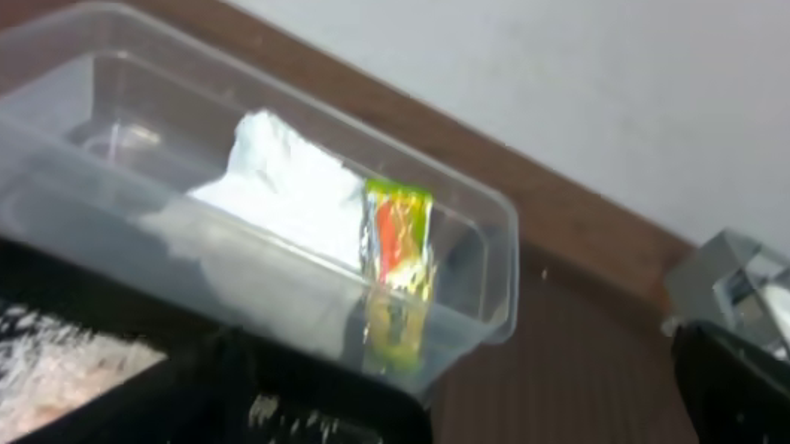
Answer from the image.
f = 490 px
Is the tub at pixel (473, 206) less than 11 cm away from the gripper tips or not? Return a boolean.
False
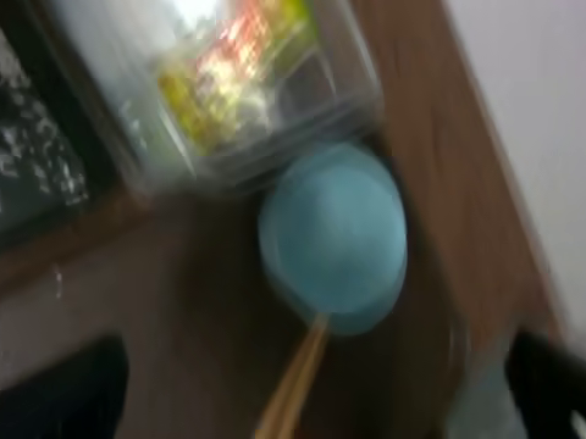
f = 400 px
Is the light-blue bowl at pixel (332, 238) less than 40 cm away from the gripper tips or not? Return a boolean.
True
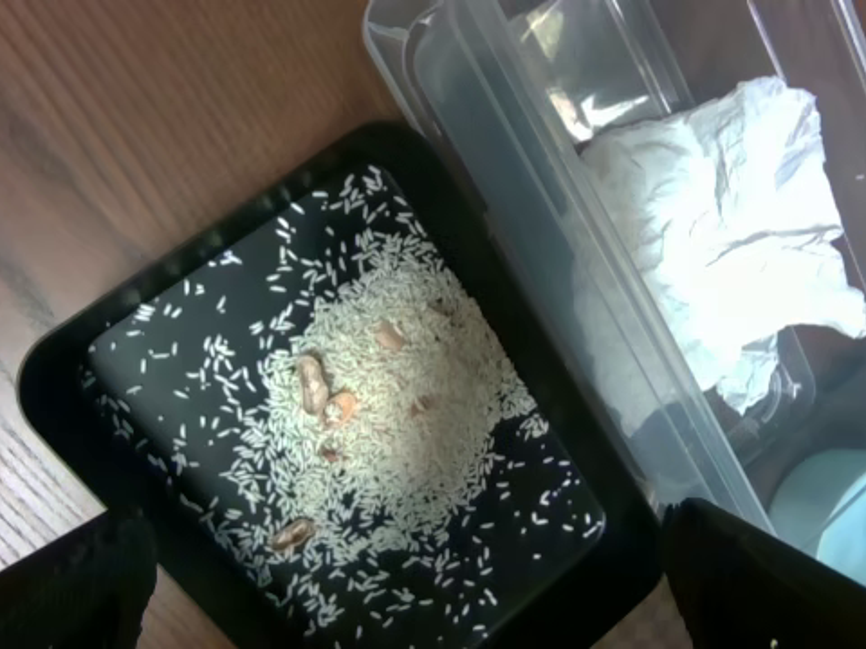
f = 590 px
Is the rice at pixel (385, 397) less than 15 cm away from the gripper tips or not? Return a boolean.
False
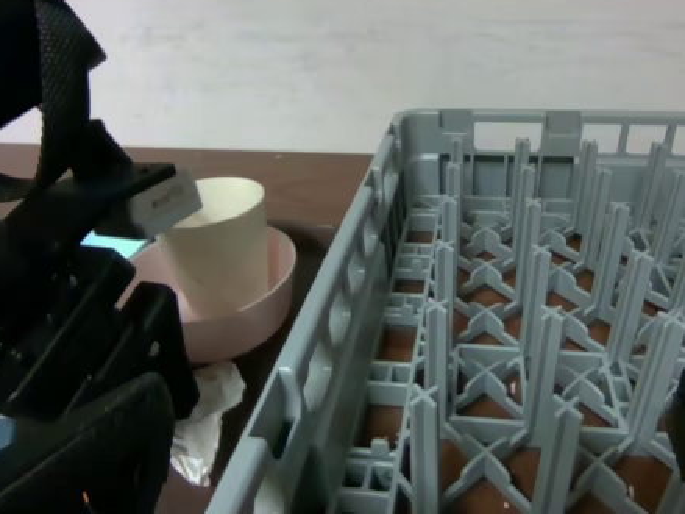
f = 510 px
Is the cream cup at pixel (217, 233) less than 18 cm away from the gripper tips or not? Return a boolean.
False
